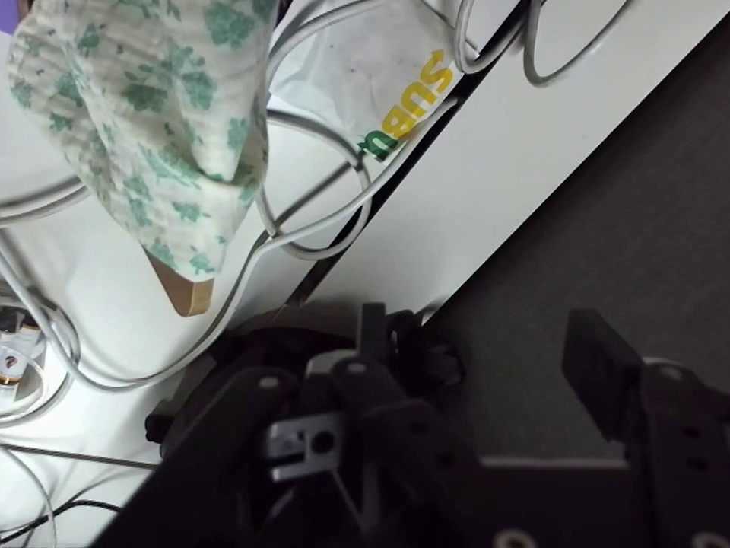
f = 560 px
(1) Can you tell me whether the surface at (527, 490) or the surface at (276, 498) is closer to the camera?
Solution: surface at (527, 490)
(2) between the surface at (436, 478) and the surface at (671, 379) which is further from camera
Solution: surface at (671, 379)
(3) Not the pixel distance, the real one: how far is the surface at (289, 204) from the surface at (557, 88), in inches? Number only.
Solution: 10.9
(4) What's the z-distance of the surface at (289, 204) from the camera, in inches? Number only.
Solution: 21.1
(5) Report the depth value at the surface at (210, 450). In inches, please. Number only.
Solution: 3.8
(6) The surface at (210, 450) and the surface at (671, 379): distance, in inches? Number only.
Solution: 3.8
